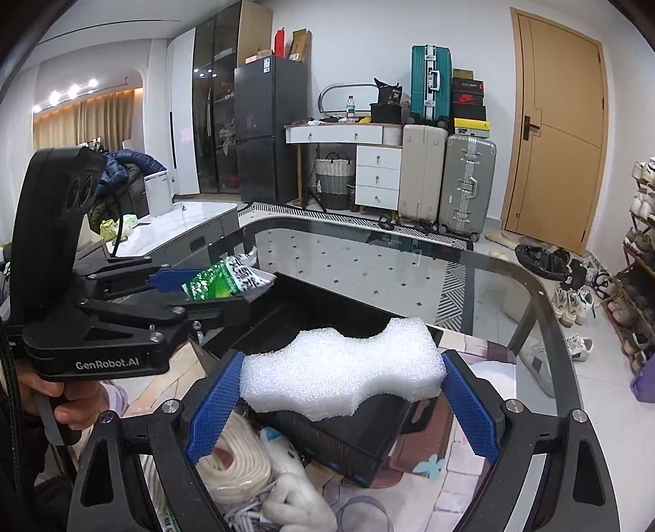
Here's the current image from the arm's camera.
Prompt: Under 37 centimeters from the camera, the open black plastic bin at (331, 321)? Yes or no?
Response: yes

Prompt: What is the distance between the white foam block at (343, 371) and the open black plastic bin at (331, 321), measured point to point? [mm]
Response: about 145 millimeters

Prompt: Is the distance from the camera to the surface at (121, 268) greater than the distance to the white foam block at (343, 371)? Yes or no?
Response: yes

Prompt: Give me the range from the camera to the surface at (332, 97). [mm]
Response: about 2016 millimeters

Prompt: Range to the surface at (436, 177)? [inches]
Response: about 64.0 inches

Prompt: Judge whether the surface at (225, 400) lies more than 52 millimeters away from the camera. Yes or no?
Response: yes

